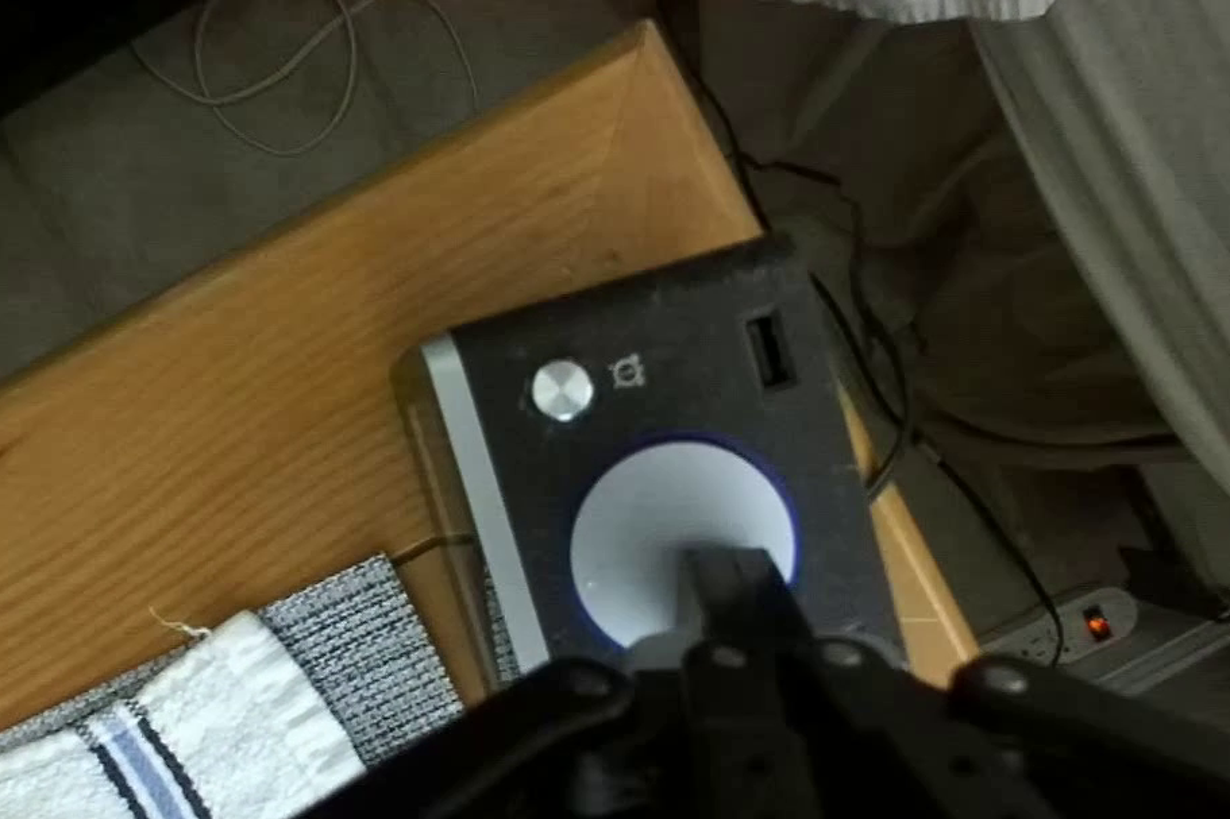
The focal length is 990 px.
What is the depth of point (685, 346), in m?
0.168
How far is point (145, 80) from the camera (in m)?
0.856
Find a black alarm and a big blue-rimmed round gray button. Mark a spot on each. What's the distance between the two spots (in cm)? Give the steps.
Black alarm: pixel (682, 405), depth ≈ 17.0 cm
Big blue-rimmed round gray button: pixel (648, 528), depth ≈ 17.0 cm
Difference across the image ≈ 2.2 cm
Depth difference = 17.0 − 17.0 = 0.0 cm
Total distance = √(difference across the image² + depth difference²) = √(2.2² + 0.0²) = 2.2 cm
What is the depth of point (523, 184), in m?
0.230
